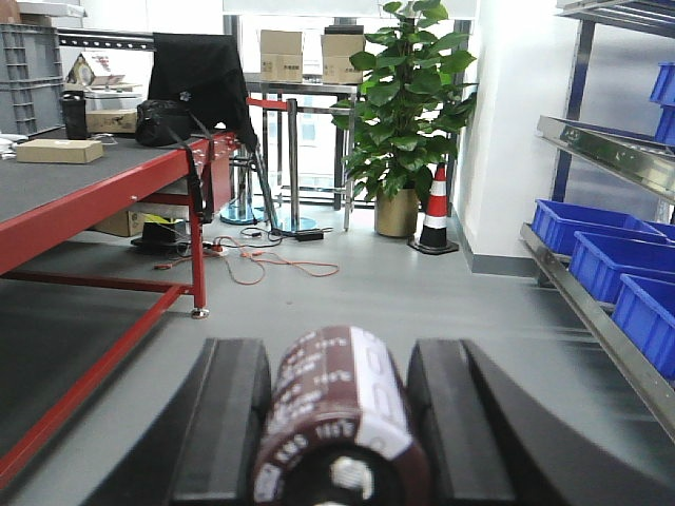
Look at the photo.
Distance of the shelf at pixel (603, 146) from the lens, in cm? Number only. 151.9
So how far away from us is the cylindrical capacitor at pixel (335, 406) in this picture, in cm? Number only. 8.3
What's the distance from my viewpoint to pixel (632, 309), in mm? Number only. 1320
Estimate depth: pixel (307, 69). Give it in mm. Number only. 2627
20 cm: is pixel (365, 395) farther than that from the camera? No.
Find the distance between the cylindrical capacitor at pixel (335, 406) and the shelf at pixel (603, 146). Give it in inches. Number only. 65.0
